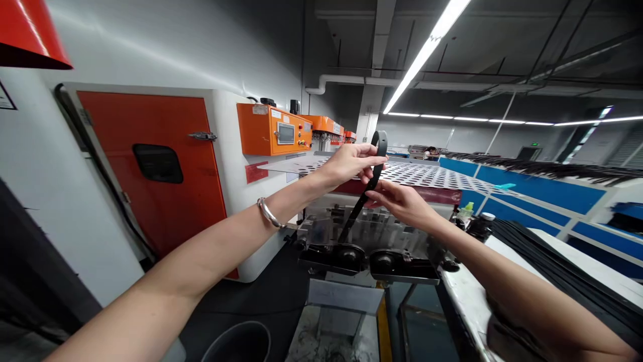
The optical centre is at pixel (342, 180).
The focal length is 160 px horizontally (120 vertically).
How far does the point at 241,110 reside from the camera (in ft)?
2.48

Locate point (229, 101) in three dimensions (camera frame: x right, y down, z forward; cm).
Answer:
(-51.2, -47.5, 73.2)

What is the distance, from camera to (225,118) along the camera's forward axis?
0.75 meters

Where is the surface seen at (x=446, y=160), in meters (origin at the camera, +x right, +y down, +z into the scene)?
(2.435, -0.618, 3.773)

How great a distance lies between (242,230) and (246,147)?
2.659 feet

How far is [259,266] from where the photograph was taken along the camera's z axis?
118.9 cm

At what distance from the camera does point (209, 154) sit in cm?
80.6

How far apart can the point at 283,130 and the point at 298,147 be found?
0.28 meters

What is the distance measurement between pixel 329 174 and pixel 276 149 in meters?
0.76

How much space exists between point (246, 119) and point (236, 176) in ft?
1.30

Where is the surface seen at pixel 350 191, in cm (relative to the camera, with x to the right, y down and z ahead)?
(2.0, 3.5, 37.7)

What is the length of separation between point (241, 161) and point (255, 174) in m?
0.15

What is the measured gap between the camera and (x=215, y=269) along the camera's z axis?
0.571 ft

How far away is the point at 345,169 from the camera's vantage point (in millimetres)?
210

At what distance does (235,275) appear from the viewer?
1210 mm

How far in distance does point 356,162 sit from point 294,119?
0.97m

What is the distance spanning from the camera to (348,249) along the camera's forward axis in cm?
37.3

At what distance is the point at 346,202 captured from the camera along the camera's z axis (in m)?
0.37
